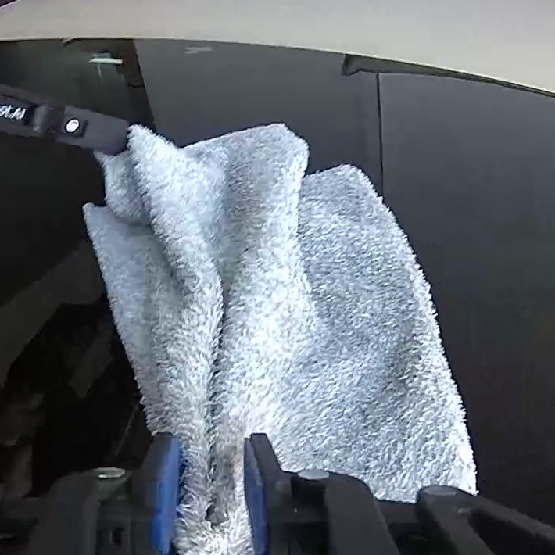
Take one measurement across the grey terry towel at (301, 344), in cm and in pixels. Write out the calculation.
Physical size ≈ 11.8 cm
Edge pixels: (138, 390), (434, 308)
Size in pixels = √((434 - 138)² + (390 - 308)²) = 307 px
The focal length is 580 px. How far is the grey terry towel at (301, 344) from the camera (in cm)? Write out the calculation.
Depth = focal length · physical size / size in pixels = 580 · 11.8 / 307 = 22.3 cm
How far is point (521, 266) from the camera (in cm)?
24.3
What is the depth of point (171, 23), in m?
0.769
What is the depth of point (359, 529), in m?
0.077
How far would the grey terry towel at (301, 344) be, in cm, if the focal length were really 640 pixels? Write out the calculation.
Depth = focal length · physical size / size in pixels = 640 · 11.8 / 307 = 24.6 cm
